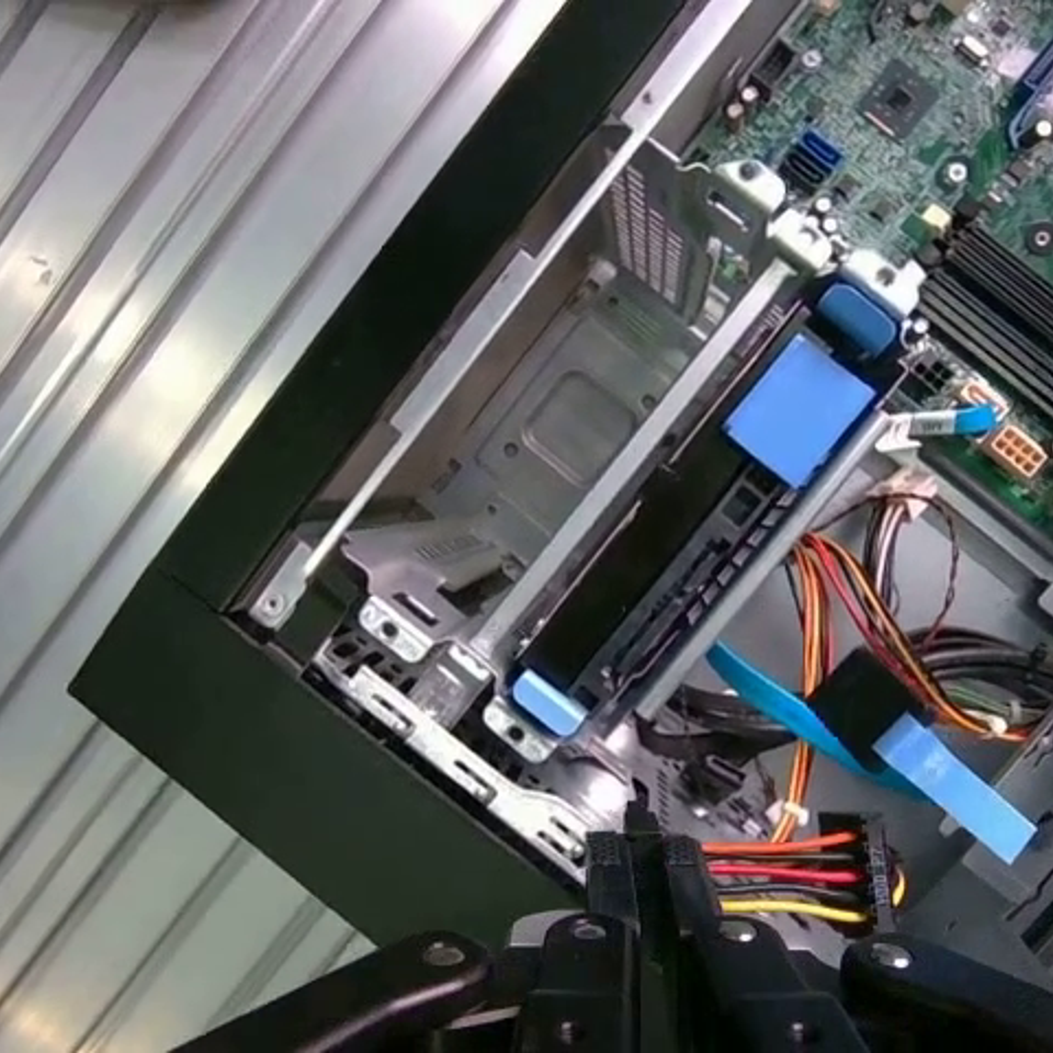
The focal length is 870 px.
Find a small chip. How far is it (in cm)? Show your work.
Position in the image: (902, 97)
Endpoints: (877, 125), (919, 74)
Size in the image = √((919 - 877)² + (125 - 74)²) = 66 px
Real size ≈ 2.3 cm
Distance = focal length × real size / size in the image = 870 × 2.3 / 66 = 30.3 cm
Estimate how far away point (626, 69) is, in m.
0.165
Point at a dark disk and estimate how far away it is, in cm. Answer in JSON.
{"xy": [1043, 235], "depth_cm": 30.8}
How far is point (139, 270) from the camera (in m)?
0.353
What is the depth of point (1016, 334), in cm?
30.6
